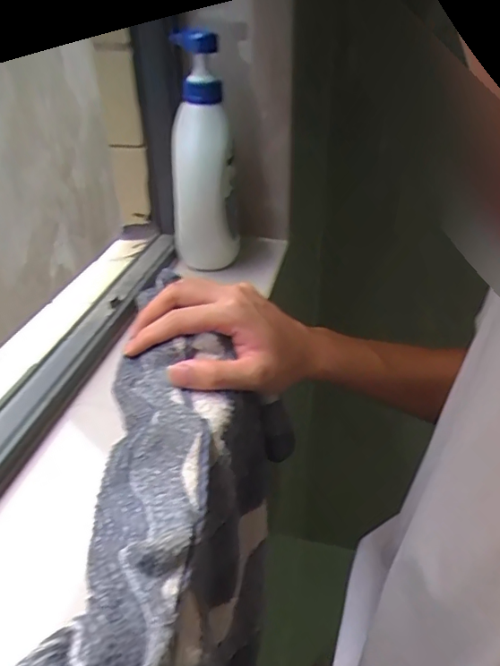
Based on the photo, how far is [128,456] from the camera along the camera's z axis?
0.307 metres

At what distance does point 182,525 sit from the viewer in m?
0.281

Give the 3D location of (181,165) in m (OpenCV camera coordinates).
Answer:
(-0.062, -0.153, 0.470)

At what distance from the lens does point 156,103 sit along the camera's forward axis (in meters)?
0.529

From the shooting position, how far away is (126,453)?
12.06 inches

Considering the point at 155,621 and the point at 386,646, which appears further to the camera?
the point at 386,646

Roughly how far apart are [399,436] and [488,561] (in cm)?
31.8

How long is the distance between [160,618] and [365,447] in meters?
0.368

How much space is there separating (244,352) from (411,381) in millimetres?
159

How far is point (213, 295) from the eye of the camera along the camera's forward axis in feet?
1.304

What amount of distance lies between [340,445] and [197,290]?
0.821 ft

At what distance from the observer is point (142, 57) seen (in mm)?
506

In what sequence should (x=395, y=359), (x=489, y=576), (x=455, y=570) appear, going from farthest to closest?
(x=395, y=359) → (x=455, y=570) → (x=489, y=576)

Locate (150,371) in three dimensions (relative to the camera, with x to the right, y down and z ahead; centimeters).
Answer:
(-7.4, 2.9, 38.5)

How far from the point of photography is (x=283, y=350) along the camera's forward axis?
0.394 m

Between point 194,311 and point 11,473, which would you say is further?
point 194,311

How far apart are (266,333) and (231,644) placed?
24.5 cm

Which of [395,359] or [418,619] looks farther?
[395,359]

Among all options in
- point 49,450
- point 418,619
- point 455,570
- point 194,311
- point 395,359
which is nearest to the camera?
point 455,570

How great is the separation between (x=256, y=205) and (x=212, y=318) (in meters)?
0.236

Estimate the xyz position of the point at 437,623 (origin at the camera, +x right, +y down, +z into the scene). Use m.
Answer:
(0.103, 0.160, 0.285)

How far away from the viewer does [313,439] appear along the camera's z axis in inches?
20.95

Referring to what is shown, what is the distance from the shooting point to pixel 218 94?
0.462m
